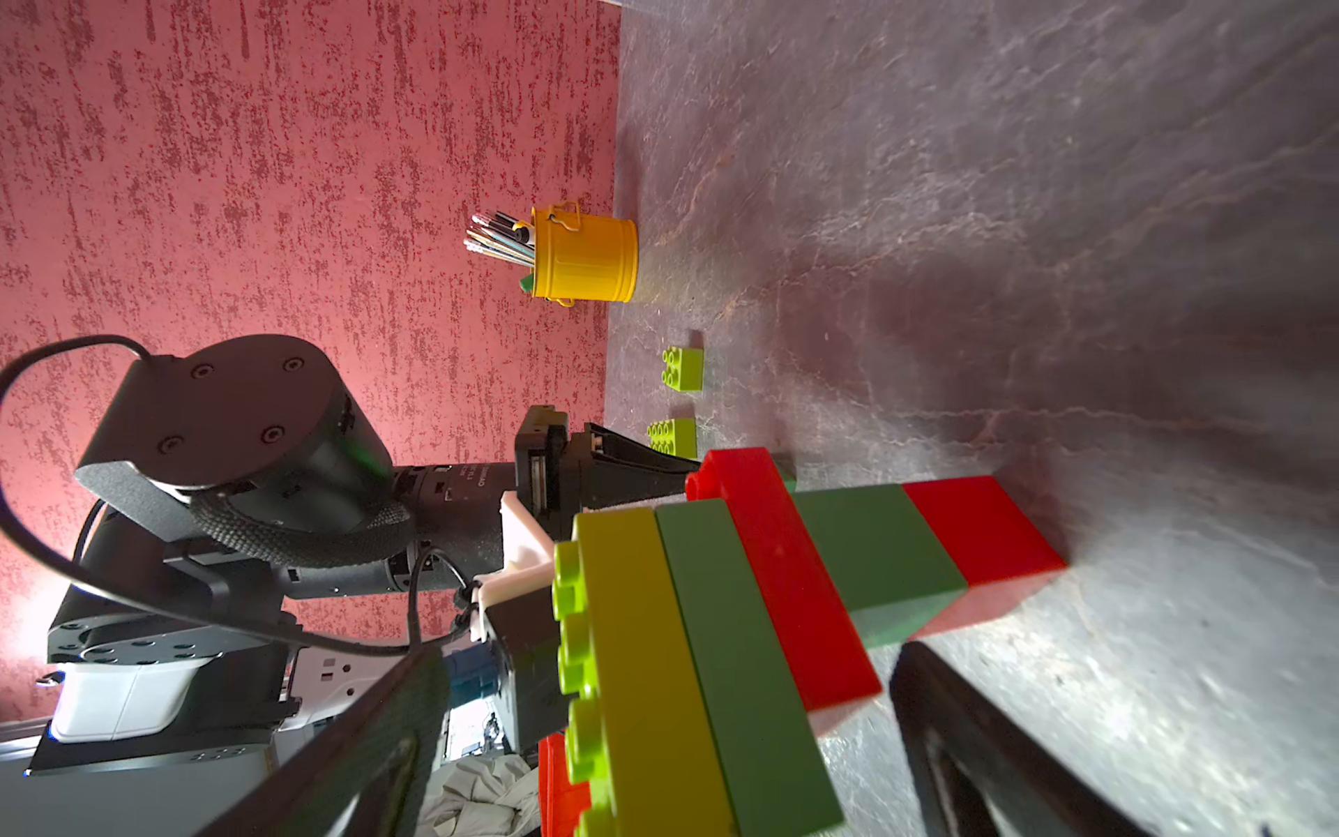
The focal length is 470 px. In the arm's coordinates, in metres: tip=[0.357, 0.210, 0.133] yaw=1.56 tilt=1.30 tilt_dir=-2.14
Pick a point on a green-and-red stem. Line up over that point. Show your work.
Green-and-red stem: at (876, 552)
Going straight down, the gripper lands at: (1074, 616)
Offset right in the picture: about -0.009 m
Offset up in the picture: about 0.018 m
Picture right, in the arm's axes = (cos(yaw), sin(yaw)) = (cos(1.56), sin(1.56)) = (0.011, 1.000)
Picture up, in the arm's axes = (-sin(yaw), cos(yaw)) = (-1.000, 0.011)
Move = offset right * picture right + offset up * picture up = -0.009 * (0.011, 1.000) + 0.018 * (-1.000, 0.011) = (-0.018, -0.009) m
Target = tip + move = (0.357, 0.210) + (-0.018, -0.009) = (0.339, 0.201) m
Length of the move = sqrt((-0.018)^2 + (-0.009)^2) = 0.02012 m
Lined up to begin with (within 0.02 m)? 0.02012 >= 0.02, so no
